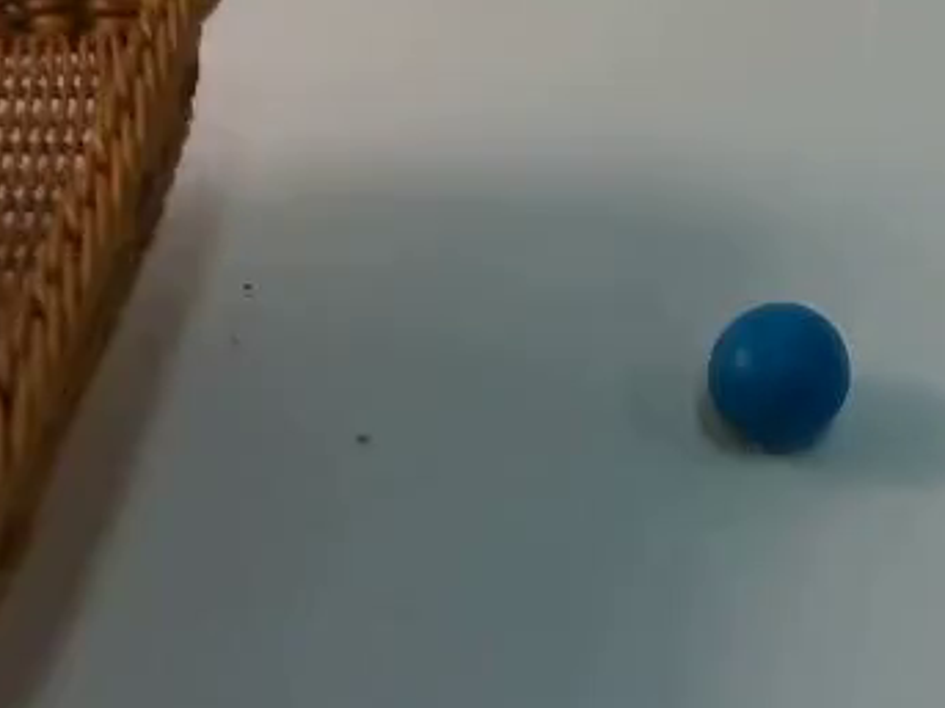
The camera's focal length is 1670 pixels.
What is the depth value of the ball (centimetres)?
50.0 cm.
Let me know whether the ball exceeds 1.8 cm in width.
Yes.
